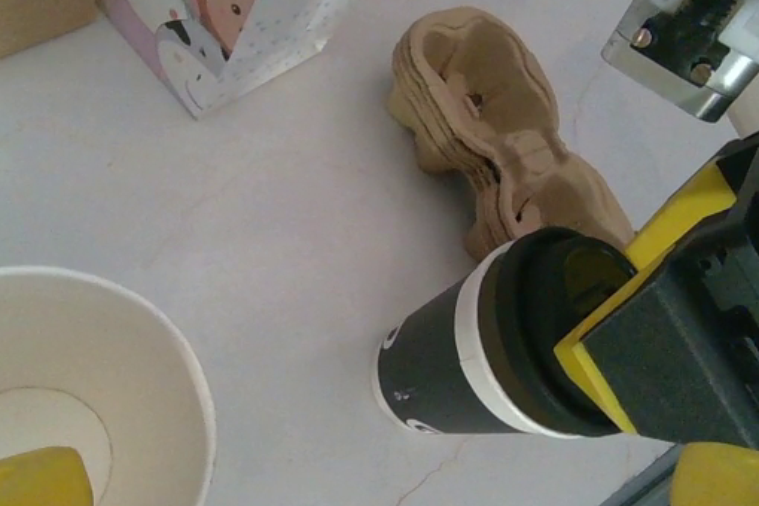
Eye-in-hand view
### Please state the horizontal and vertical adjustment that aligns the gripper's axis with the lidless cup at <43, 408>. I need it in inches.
left 5.2 and down 3.2

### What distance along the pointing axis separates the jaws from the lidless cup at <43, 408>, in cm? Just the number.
11.0

